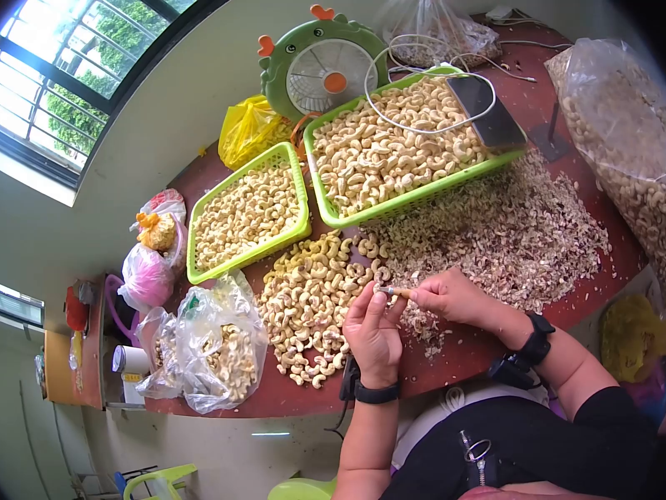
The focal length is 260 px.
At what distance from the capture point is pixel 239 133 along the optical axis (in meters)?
0.56

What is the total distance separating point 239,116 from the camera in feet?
1.90

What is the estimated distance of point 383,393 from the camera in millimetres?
292

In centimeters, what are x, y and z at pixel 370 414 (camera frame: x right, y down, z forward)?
(5.4, 22.2, 29.5)

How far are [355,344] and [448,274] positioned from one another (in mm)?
143

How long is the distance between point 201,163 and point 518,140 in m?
0.98

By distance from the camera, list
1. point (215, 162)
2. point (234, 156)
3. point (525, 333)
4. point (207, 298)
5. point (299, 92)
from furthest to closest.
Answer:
1. point (215, 162)
2. point (234, 156)
3. point (299, 92)
4. point (207, 298)
5. point (525, 333)

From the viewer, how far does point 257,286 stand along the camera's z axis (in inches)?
20.51

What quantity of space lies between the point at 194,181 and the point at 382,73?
29.29 inches

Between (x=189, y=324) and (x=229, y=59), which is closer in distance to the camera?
(x=189, y=324)

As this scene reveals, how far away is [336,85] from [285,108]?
0.361 ft

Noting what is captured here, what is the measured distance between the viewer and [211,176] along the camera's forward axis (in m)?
0.79

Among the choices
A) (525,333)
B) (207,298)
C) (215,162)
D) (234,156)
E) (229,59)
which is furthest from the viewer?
(229,59)

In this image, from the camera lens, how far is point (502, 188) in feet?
1.06

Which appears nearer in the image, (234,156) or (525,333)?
(525,333)

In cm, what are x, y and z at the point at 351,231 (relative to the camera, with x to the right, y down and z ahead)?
(3.3, -3.4, 46.5)

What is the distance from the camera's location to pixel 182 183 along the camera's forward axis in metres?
0.88

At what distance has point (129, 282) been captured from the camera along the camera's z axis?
548mm

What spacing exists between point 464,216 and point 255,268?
422 millimetres

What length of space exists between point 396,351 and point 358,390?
74mm

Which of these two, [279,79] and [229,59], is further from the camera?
[229,59]

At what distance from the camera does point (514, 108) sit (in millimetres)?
379

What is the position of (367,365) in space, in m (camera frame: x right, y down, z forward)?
(0.044, 0.143, 0.294)
